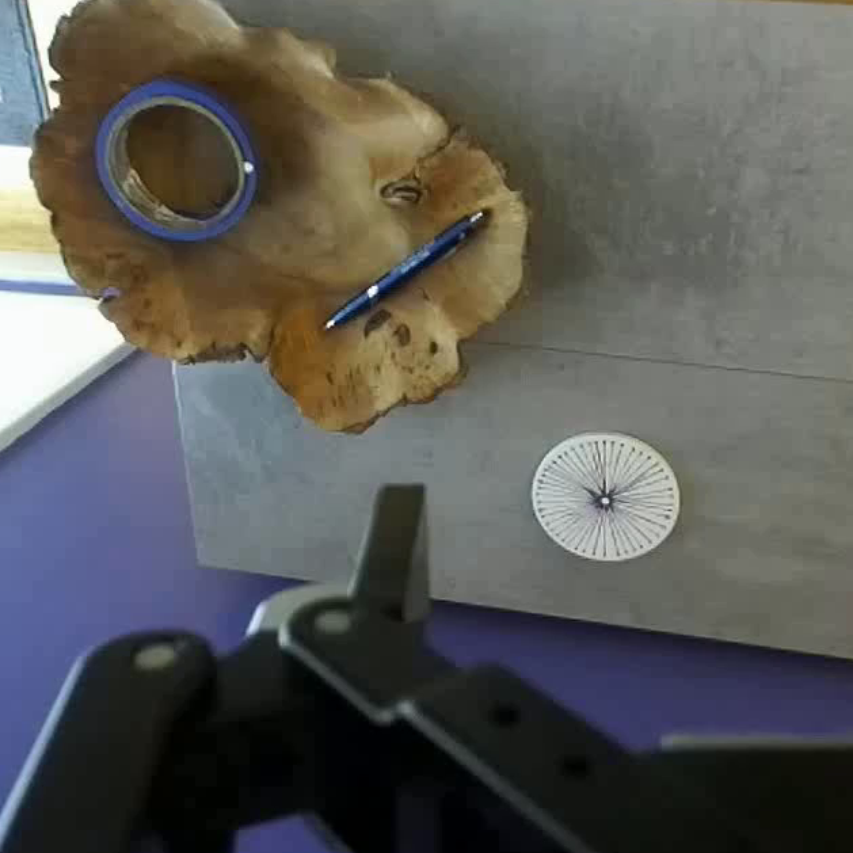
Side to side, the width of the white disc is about 10.5 centimetres.
